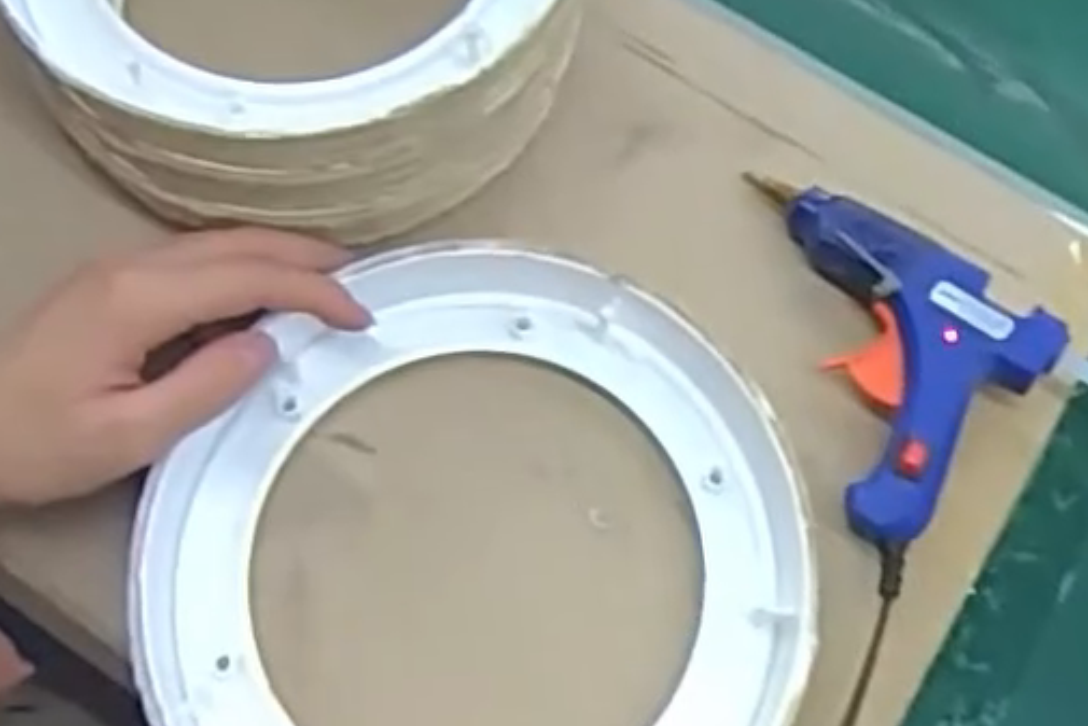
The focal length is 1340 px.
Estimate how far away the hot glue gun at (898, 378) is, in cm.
48.5
